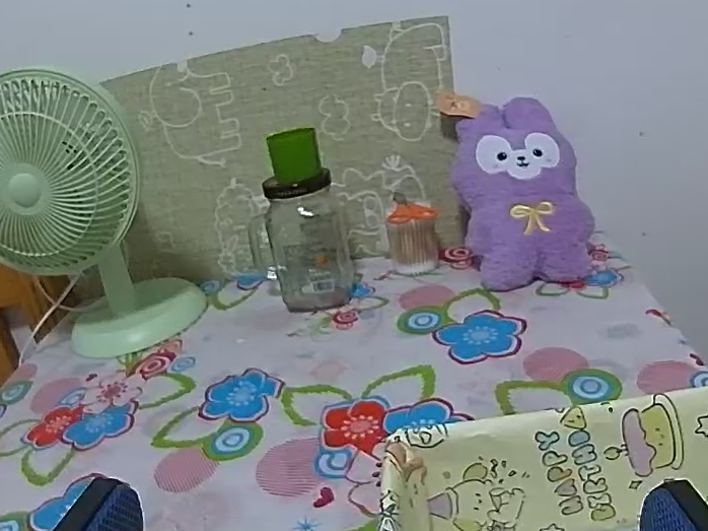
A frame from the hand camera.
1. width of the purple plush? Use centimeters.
11.8 cm.
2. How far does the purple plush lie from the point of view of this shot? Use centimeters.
61.7 cm.
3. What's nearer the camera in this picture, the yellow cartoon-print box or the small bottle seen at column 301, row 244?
The yellow cartoon-print box.
